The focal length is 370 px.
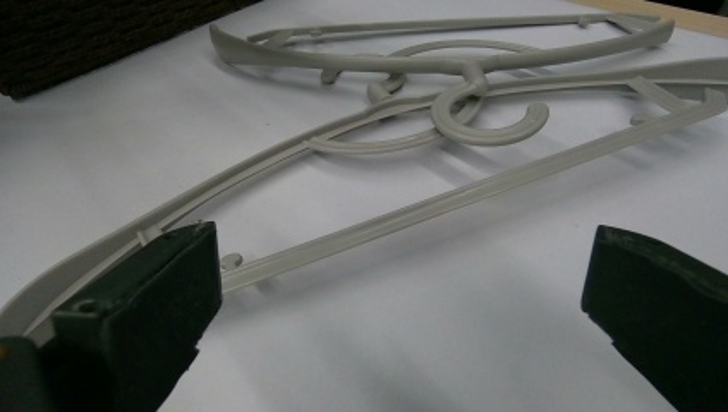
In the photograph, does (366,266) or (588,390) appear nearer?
(588,390)

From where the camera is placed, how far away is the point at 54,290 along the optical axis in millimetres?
177

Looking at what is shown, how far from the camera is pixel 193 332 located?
73mm

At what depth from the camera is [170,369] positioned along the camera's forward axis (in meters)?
0.067

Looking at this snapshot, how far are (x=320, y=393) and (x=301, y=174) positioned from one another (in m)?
0.126

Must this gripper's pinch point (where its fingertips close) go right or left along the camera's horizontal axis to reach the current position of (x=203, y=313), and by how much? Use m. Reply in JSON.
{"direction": "left", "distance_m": 0.041}

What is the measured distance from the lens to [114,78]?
0.320 m

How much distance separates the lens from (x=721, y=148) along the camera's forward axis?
21.6 centimetres

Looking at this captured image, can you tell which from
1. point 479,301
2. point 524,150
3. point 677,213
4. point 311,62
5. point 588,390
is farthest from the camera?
point 311,62

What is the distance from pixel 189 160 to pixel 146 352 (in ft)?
0.679

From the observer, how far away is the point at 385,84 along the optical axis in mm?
279

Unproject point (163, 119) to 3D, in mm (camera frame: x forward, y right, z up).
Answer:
(277, -148, 64)

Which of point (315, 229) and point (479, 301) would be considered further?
point (315, 229)

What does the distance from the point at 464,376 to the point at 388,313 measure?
40 mm

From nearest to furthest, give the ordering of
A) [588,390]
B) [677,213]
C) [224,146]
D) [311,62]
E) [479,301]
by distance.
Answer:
[588,390] < [479,301] < [677,213] < [224,146] < [311,62]

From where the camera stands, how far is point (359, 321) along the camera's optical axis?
0.165 m

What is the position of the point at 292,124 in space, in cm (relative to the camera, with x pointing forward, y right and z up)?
(26.1, -4.9, 5.7)

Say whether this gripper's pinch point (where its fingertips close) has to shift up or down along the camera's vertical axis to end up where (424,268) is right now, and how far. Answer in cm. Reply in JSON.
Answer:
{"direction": "down", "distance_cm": 2.4}

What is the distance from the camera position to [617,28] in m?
0.315

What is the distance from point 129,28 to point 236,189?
8.83 inches

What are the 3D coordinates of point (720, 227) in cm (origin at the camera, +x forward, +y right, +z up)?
(18.1, 17.5, -1.1)

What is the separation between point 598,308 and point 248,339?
13.8 centimetres

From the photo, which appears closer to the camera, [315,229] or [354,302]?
[354,302]

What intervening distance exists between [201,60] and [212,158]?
13.7 centimetres

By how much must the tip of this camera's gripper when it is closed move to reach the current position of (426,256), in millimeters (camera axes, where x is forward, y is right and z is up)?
(72, 22, -19)

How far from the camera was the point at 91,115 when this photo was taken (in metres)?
0.286

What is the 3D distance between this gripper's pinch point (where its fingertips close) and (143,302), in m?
0.069
